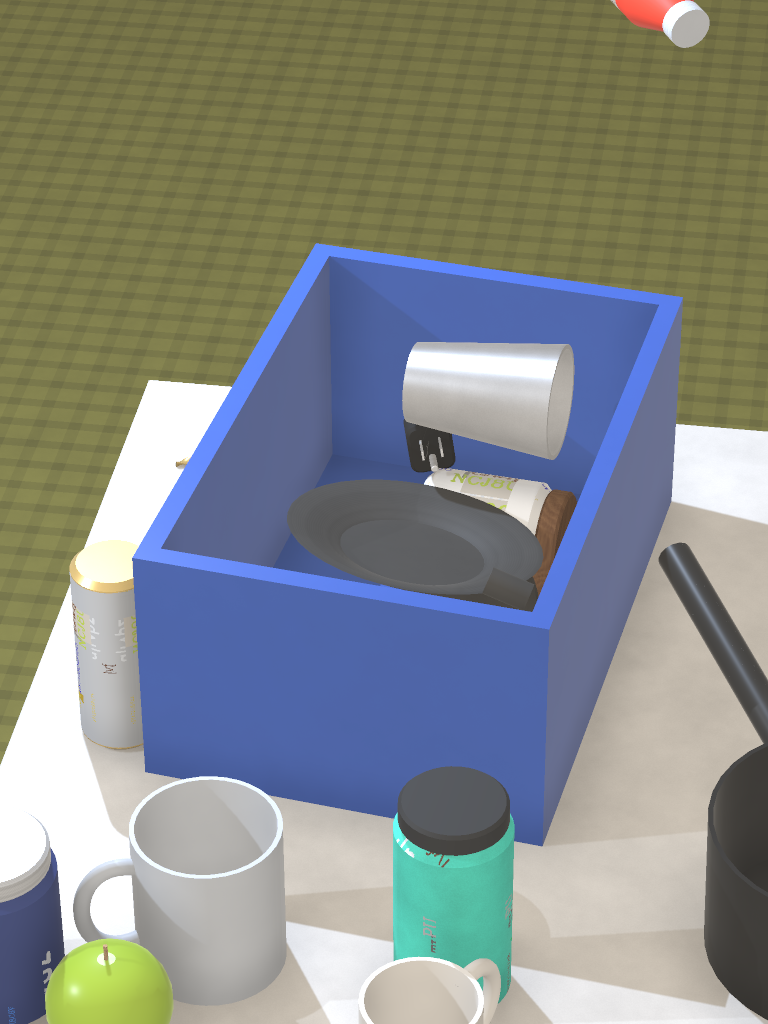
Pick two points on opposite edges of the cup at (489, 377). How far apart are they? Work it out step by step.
Actual size ≈ 6.4 cm
Endpoints: (480, 440), (494, 343)
Size in pixels = √((494 - 480)² + (440 - 343)²) = 98 px
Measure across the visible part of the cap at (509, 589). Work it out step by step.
Actual size ≈ 2.7 cm
Endpoints: (487, 580), (528, 597)
Size in pixels = √((528 - 487)² + (597 - 580)²) = 44 px
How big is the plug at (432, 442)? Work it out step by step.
Actual size ≈ 3.0 cm
Endpoints: (408, 446), (452, 439)
Size in pixels = √((452 - 408)² + (446 - 439)²) = 45 px
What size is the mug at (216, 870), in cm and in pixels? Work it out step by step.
Actual size ≈ 11.4 cm
Endpoints: (158, 960), (266, 795)
Size in pixels = √((266 - 158)² + (960 - 795)²) = 197 px
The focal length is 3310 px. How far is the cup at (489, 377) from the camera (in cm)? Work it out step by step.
Depth = focal length × actual size / size in pixels = 3310 × 6.4 / 98 = 216.2 cm
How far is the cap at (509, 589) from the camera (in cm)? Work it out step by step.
Depth = focal length × actual size / size in pixels = 3310 × 2.7 / 44 = 203.1 cm
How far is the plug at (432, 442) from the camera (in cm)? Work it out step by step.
Depth = focal length × actual size / size in pixels = 3310 × 3.0 / 45 = 220.7 cm
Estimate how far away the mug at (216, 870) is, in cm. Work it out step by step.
Depth = focal length × actual size / size in pixels = 3310 × 11.4 / 197 = 191.5 cm
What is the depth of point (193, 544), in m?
2.081
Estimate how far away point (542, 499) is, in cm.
219.0
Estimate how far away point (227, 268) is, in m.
3.798
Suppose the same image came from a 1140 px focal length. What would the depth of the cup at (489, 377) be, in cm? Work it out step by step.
Depth = focal length × actual size / size in pixels = 1140 × 6.4 / 98 = 74.4 cm
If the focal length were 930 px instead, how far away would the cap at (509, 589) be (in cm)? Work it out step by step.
Depth = focal length × actual size / size in pixels = 930 × 2.7 / 44 = 57.1 cm
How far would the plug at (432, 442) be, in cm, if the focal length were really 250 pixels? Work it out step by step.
Depth = focal length × actual size / size in pixels = 250 × 3.0 / 45 = 16.7 cm
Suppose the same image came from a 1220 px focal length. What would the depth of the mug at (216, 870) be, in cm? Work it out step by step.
Depth = focal length × actual size / size in pixels = 1220 × 11.4 / 197 = 70.6 cm
